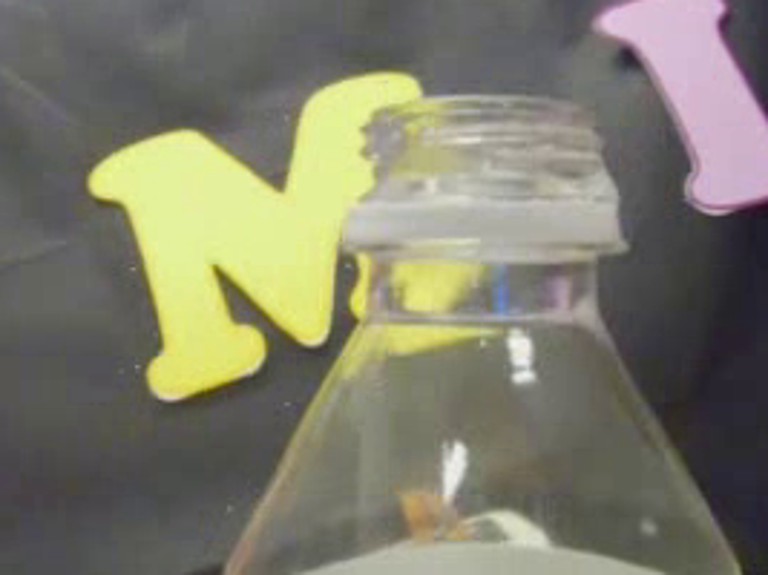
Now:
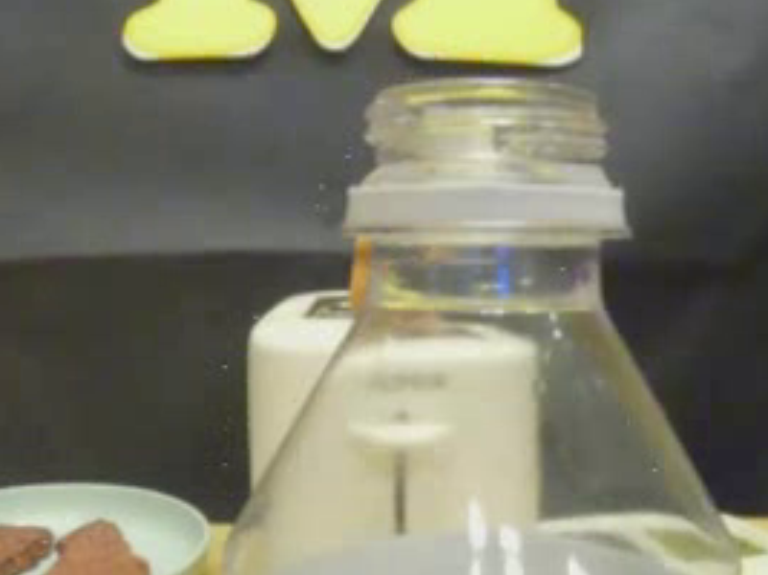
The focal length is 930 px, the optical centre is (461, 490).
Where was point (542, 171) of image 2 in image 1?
moved
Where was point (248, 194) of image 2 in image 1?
hidden
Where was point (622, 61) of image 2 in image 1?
hidden
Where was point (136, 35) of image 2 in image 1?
[159, 382]
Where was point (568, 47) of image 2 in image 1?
hidden
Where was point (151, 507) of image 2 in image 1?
out of view
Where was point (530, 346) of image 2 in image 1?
moved
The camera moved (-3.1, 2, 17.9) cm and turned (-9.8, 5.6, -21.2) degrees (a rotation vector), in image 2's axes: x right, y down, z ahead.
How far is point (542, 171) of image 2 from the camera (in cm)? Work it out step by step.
Match in image 1: it moved, so can't triangulate
Estimated depth ≈ 9.7 cm
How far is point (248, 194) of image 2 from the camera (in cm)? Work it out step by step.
Match in image 1: hidden, so can't triangulate
Estimated depth ≈ 58.0 cm
